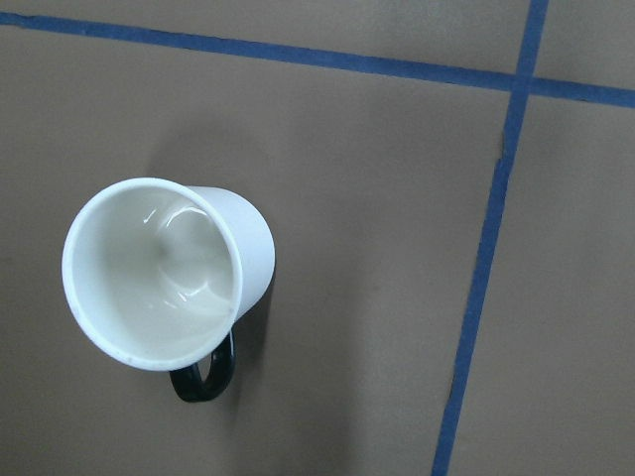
Work out how far the spot at pixel column 215, row 162 is from the camera's viewpoint. [cm] Tell me briefly.
Answer:
30.8 centimetres from the camera.
i need the depth for the spot at pixel column 217, row 59
[cm] Tell me briefly.
Answer:
Roughly 30.1 centimetres from the viewpoint.
What is the depth value of the spot at pixel column 244, row 77 (cm)? Answer in a sentence.
Answer:
It's 29.9 centimetres away.
Distance of the spot at pixel column 324, row 391 from camera < 13 centimetres? Return a boolean.
Answer:
False
Using depth, how far is the spot at pixel column 324, row 391 from the spot at pixel column 327, row 420 (cm)? Tell me briefly.
Answer:
Roughly 2.1 centimetres in a straight line.
